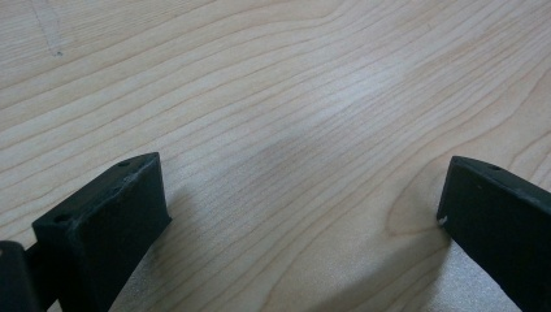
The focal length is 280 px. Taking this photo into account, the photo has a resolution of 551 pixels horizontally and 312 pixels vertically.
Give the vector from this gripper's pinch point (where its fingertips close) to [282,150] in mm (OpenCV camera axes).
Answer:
(-7, -10, -11)

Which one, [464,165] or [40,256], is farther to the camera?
[464,165]

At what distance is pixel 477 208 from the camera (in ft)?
0.231

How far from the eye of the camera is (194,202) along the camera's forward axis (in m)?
0.097

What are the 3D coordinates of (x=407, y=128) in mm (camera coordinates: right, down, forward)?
(49, -11, 106)

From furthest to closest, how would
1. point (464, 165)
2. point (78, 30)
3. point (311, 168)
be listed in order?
point (78, 30) > point (311, 168) > point (464, 165)

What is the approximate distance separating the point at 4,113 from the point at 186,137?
0.074m

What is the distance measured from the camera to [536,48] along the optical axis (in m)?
0.121

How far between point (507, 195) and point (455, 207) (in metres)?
0.017

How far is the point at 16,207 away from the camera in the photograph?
0.095 m

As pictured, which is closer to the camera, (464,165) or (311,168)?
(464,165)

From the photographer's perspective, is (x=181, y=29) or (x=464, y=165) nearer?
(x=464, y=165)

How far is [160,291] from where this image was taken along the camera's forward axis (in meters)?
0.085

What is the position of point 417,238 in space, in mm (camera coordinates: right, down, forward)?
(44, 25, 86)

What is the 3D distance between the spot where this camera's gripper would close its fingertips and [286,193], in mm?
20

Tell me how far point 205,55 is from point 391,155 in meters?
0.086

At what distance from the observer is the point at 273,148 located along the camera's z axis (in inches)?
4.06

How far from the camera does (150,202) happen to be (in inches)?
3.25

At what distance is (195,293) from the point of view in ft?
0.276

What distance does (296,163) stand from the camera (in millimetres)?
101

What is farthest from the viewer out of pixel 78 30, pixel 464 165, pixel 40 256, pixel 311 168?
pixel 78 30

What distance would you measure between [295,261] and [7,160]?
0.110 m

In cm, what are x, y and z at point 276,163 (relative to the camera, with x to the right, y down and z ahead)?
(0.0, 0.2, 10.1)

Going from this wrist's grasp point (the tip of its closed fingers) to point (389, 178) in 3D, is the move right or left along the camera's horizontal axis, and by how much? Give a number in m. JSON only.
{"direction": "right", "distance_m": 0.029}

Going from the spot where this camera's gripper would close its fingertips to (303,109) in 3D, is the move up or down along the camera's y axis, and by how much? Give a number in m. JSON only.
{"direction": "up", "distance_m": 0.025}
